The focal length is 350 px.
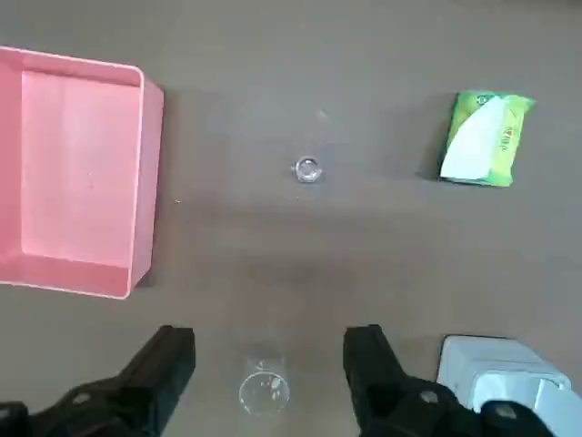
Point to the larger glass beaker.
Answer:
(263, 391)

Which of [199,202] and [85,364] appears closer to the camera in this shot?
[199,202]

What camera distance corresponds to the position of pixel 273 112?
560 mm

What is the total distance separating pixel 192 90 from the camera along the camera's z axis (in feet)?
1.814

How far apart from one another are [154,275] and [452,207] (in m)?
0.520

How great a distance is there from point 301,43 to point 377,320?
479 mm

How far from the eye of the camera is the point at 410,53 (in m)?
0.545

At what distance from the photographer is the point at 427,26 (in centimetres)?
53.9

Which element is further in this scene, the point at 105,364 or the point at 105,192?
the point at 105,364

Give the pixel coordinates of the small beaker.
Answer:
(307, 168)

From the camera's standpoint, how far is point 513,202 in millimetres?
587

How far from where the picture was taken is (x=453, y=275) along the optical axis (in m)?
0.608

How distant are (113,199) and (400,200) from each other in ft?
1.565

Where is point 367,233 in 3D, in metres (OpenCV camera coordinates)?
(0.125, 0.019, 0.594)

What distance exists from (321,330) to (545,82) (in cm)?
54.6

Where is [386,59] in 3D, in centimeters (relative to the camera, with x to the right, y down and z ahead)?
(14.4, -25.4, 54.7)

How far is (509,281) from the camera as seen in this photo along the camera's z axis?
0.611m

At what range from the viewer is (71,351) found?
628 mm
